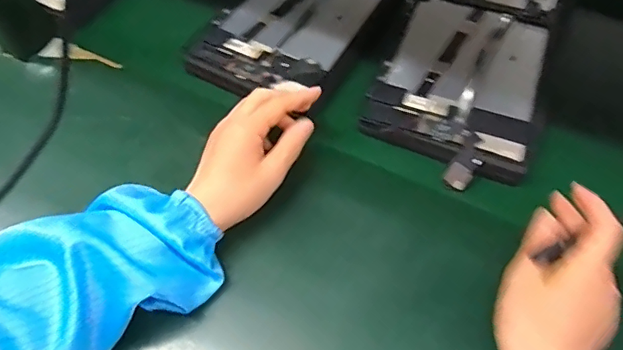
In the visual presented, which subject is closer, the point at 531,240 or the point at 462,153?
the point at 531,240

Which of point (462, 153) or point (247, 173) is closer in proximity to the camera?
point (247, 173)

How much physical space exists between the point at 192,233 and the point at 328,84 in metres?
0.207

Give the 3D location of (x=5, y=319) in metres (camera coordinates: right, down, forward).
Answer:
(-0.193, 0.091, 0.332)

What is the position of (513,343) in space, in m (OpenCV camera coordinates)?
(0.131, 0.109, 0.338)

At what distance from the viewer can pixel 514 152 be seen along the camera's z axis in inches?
17.21

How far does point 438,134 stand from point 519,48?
138 mm

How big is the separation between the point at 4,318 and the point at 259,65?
0.295m

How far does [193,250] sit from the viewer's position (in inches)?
14.83

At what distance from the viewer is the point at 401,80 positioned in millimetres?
484

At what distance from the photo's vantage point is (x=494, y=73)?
487 mm

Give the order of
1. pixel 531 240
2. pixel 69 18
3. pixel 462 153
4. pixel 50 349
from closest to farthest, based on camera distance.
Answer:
pixel 50 349
pixel 531 240
pixel 462 153
pixel 69 18

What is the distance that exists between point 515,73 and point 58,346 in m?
0.439

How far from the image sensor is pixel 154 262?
37.9 cm

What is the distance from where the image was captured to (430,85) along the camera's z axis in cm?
47.5

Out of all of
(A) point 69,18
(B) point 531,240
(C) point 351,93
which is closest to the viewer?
(B) point 531,240

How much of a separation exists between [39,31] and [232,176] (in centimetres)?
39.5

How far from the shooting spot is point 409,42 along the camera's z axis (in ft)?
1.662

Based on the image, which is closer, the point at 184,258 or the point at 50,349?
the point at 50,349

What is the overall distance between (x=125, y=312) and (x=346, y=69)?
301 millimetres

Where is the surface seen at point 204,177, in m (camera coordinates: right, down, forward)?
(-0.083, 0.001, 0.402)

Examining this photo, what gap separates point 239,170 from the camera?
0.396m

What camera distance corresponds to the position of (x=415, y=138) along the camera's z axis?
452 mm
